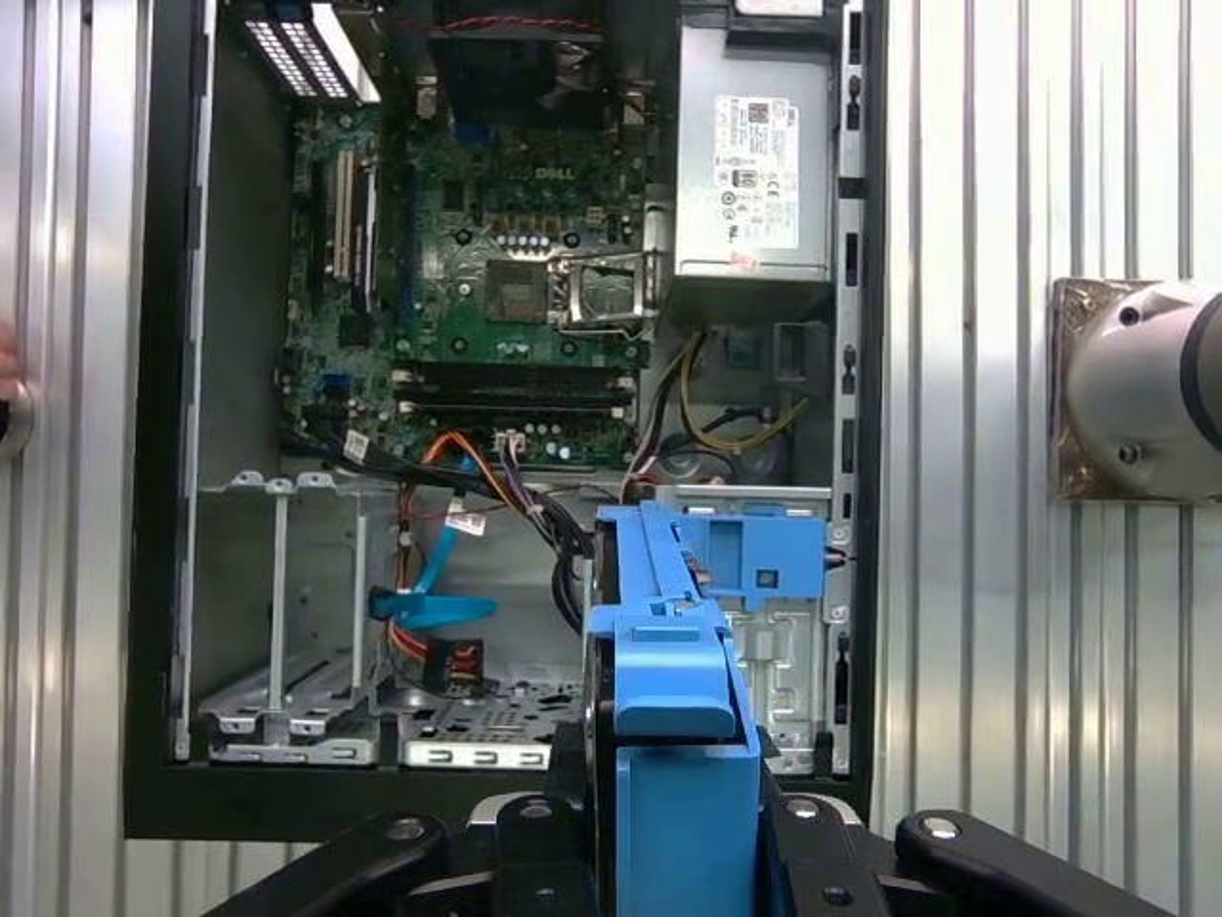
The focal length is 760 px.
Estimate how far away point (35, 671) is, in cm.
52.9
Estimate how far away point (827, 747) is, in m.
0.366
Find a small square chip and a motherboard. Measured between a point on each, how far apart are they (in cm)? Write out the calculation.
Small square chip: at (516, 285), depth ≈ 51.8 cm
Motherboard: at (447, 237), depth ≈ 51.9 cm
Gap across the image ≈ 5.8 cm
Depth gap = 51.9 − 51.8 = 0.1 cm
Straight-line distance = √(gap across the image² + depth gap²) = √(5.8² + 0.1²) = 5.8 cm
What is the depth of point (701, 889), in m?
0.113
